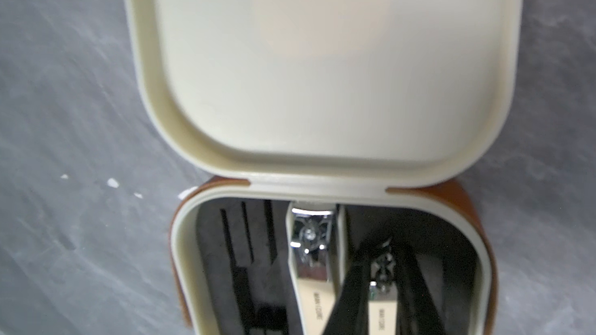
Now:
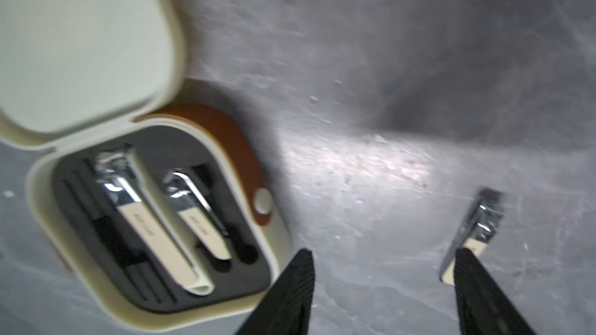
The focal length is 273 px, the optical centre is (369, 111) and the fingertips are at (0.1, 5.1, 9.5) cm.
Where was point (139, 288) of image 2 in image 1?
out of view
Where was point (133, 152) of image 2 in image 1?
[342, 214]
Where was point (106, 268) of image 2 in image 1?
[222, 320]
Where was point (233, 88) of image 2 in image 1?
[494, 165]
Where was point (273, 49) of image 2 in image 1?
[582, 137]
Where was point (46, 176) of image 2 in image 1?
[205, 204]
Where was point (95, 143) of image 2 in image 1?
[312, 198]
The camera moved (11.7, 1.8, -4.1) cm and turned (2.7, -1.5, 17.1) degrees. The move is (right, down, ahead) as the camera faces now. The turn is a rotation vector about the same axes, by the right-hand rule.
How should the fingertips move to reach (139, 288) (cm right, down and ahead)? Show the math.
In image 1: out of view, so can't triangulate
Depth ≈ 15.1 cm
Right of the camera ≈ -12.8 cm
Down from the camera ≈ 9.2 cm
Offset = (right, down, depth) - fingertips = (-12.8, 9.2, 15.1) - (0.1, 5.1, 9.5) = (-12.9, 4.1, 5.6) cm
Between the fingers? no
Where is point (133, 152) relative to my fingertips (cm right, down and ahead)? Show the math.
In image 1: (342, 214)
Lens distortion: small
Corrected for the turn = (342, 214) rotated by (-2.7, 1.5, -17.1) degrees = (383, 231)
Shift in x = 383 - 133 = 250 px
Pixels from centre = 383 - 369 = 14 px
Depth = (focal length · move right - pixels from centre · move ahead) / shift = (273 · 11.7 - 14 · (-4.1)) / 250 = (3194.1 - (-57.4)) / 250 = 3251.5 / 250 = 13.0 cm
Right of the camera = (x - centre x) · depth / focal length = (133 - 369) · 13.0 / 273 = -11.2 cm
Down from the camera = (y - centre y) · depth / focal length = (152 - 111) · 13.0 / 273 = 2.0 cm
Offset = (right, down, depth) - fingertips = (-11.2, 2.0, 13.0) - (0.1, 5.1, 9.5) = (-11.3, -3.1, 3.5) cm
Between the fingers? no
